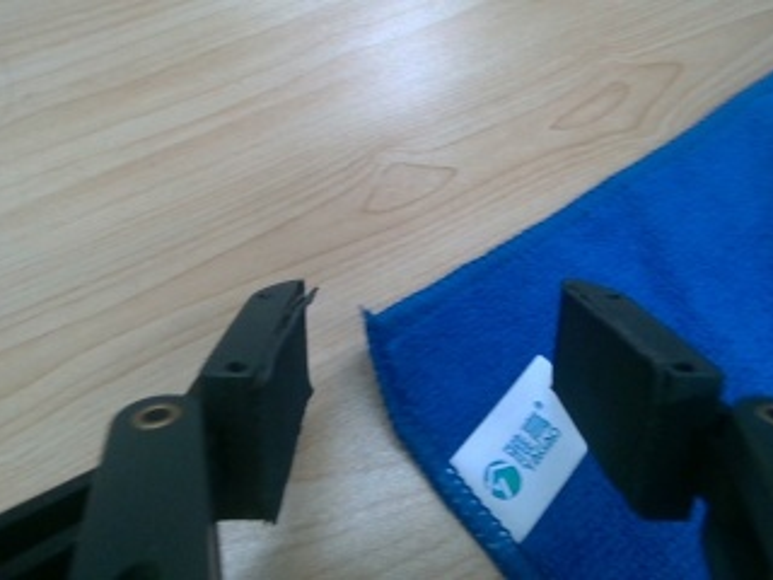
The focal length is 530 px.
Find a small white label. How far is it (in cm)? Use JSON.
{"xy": [520, 453], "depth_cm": 11.6}
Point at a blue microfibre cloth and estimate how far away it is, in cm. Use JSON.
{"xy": [730, 233], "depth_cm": 14.6}
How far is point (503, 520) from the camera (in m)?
0.11
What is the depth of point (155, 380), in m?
0.12
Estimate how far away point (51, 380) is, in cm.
12.2
